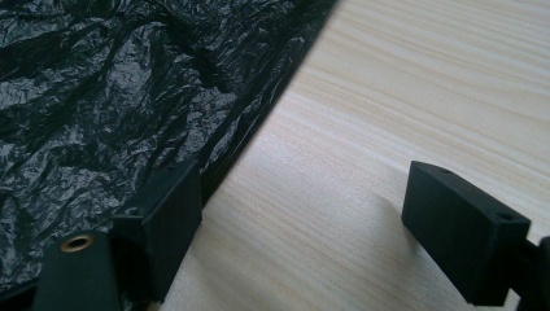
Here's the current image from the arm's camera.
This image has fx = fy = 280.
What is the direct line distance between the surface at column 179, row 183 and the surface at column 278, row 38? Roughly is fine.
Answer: Approximately 115 mm.
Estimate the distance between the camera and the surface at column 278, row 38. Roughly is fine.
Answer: Approximately 160 mm.
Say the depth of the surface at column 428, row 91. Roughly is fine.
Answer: Approximately 140 mm.
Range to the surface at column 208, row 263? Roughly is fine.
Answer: Approximately 115 mm.
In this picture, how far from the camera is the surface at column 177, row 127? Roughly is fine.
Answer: Approximately 132 mm.
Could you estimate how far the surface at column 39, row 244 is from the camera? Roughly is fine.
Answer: Approximately 112 mm.
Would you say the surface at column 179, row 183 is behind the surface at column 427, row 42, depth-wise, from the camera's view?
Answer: No.
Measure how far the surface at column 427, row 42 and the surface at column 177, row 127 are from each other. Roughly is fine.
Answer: Approximately 142 mm.
